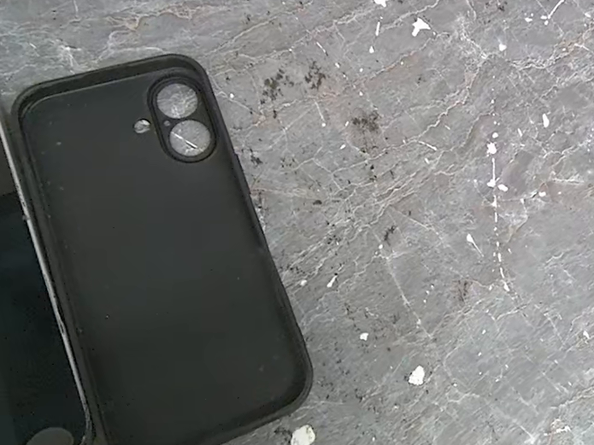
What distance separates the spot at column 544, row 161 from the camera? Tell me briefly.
Approximately 0.274 metres.
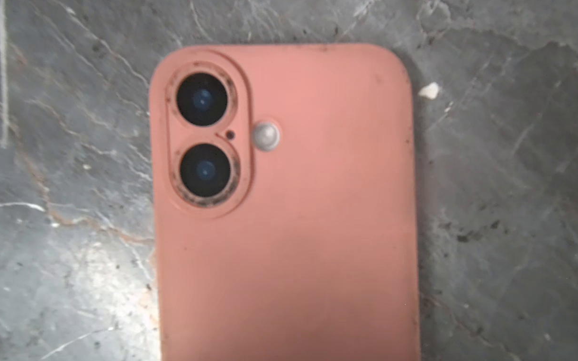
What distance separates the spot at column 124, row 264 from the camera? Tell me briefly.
Approximately 0.106 metres.
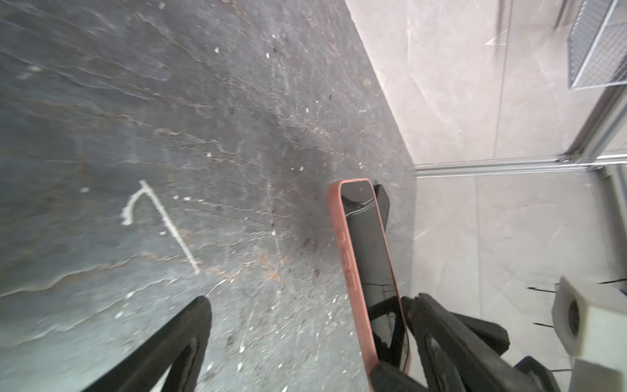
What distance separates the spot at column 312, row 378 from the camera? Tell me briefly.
Approximately 0.264 metres.
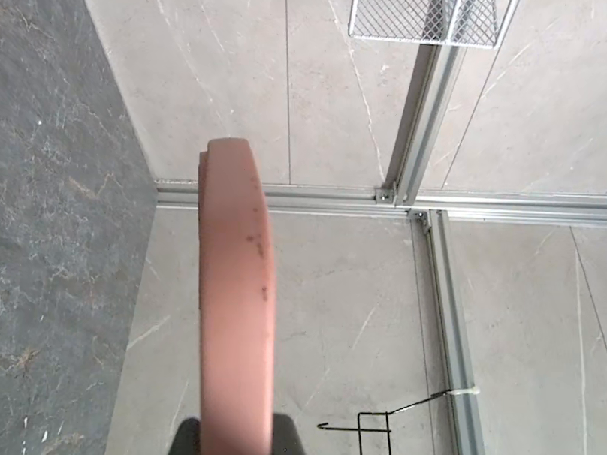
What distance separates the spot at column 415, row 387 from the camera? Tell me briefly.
Approximately 0.774 metres.
